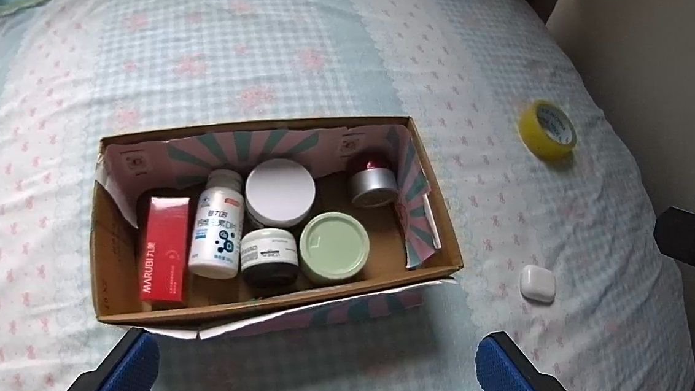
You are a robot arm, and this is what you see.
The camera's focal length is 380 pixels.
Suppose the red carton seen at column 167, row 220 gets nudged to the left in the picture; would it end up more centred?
no
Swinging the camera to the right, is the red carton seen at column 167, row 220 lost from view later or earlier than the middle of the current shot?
earlier
